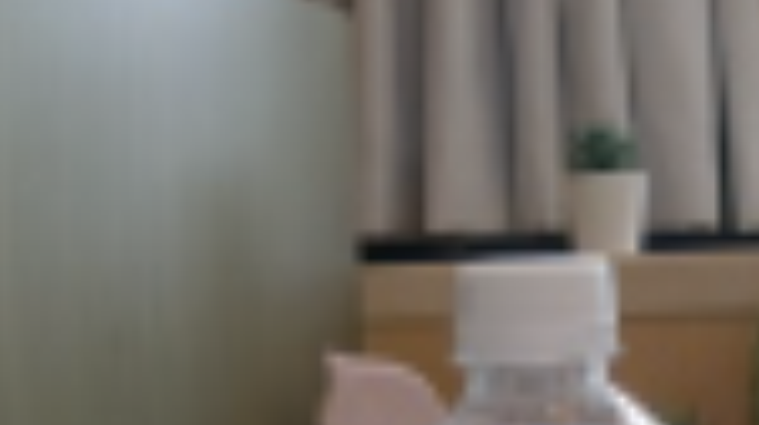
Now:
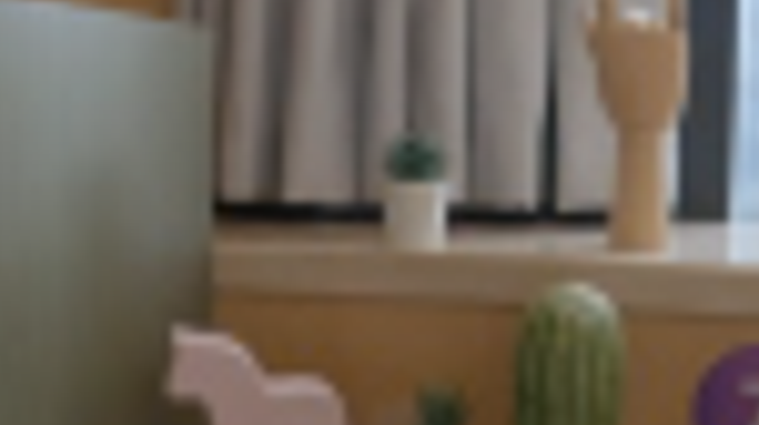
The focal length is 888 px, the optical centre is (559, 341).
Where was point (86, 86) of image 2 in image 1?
[208, 53]
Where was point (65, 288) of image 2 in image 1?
[188, 299]
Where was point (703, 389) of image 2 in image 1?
out of view
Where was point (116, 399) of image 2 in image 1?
out of view
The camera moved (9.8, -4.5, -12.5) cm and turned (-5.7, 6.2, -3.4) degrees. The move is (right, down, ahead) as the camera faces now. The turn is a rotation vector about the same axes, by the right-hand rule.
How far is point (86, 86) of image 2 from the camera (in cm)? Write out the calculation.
Match in image 1: (208, 53)
Lens distortion: too large to triangulate
Depth: about 55.9 cm
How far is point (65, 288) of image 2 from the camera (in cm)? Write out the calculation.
Match in image 1: (188, 299)
Lens distortion: too large to triangulate
Depth: about 56.4 cm
